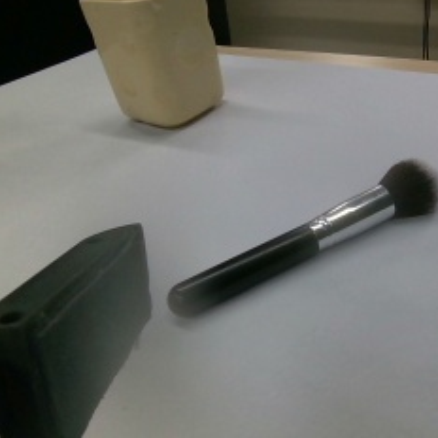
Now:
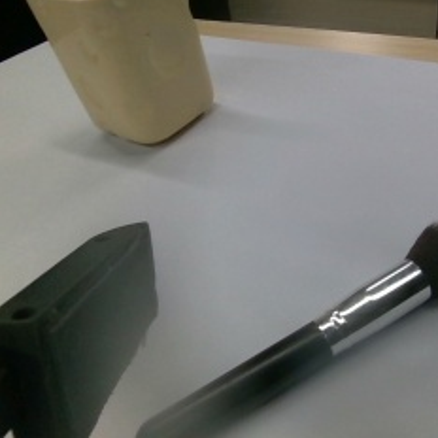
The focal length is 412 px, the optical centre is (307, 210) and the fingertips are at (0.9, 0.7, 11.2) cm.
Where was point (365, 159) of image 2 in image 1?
[351, 133]
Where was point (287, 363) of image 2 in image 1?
[285, 251]
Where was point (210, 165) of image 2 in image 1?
[220, 140]
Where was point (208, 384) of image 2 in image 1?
[223, 262]
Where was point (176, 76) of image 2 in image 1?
[196, 70]
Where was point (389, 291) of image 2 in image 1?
[364, 205]
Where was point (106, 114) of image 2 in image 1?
[135, 100]
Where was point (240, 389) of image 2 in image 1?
[248, 266]
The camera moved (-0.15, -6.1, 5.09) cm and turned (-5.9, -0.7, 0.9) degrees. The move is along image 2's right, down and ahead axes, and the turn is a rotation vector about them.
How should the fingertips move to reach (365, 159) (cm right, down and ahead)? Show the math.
Same point in image 1: (351, 133)
Lens distortion: small
Corrected for the turn = (351, 133) rotated by (5.9, 0.7, -0.9) degrees = (356, 87)
Parallax in y = 87 - 159 = -72 px
Pixels from centre = 87 - 210 = -123 px
Depth = (focal length * move down - pixels from centre * move ahead) / parallax = (412 * (-6.1) - (-123) * 5.09) / (-72) = (-2513.2 - (-626.07)) / (-72) = -1887.13 / (-72) = 26.2 cm
Right of the camera = (x - centre x) * depth / focal length = (365 - 307) * 26.2 / 412 = 3.7 cm
Down from the camera = (y - centre y) * depth / focal length = (159 - 210) * 26.2 / 412 = -3.2 cm
From the fingertips = (right, down, depth) - fingertips = (3.7, -3.2, 26.2) - (0.9, 0.7, 11.2) = (2.8, -3.9, 15.0) cm
Between the fingers? no
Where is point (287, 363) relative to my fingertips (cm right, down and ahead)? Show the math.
Same point in image 1: (285, 251)
Lens distortion: small
Corrected for the turn = (285, 251) rotated by (5.9, 0.7, -0.9) degrees = (290, 209)
Parallax in y = 209 - 363 = -154 px
Pixels from centre = 209 - 210 = -1 px
Depth = (focal length * move down - pixels from centre * move ahead) / parallax = (412 * (-6.1) - (-1) * 5.09) / (-154) = (-2513.2 - (-5.09)) / (-154) = -2508.11 / (-154) = 16.3 cm
Right of the camera = (x - centre x) * depth / focal length = (287 - 307) * 16.3 / 412 = -0.8 cm
Down from the camera = (y - centre y) * depth / focal length = (363 - 210) * 16.3 / 412 = 6.1 cm
From the fingertips = (right, down, depth) - fingertips = (-0.8, 6.1, 16.3) - (0.9, 0.7, 11.2) = (-1.7, 5.4, 5.1) cm
Between the fingers? no
